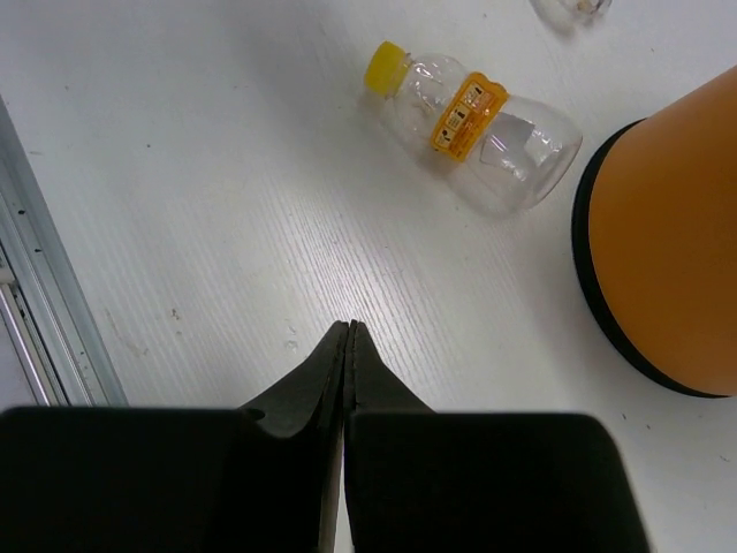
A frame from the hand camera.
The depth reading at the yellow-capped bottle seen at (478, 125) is 11.0 inches.
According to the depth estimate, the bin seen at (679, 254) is 10.2 inches from the camera.
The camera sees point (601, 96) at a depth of 14.5 inches.
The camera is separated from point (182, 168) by 11.4 inches.
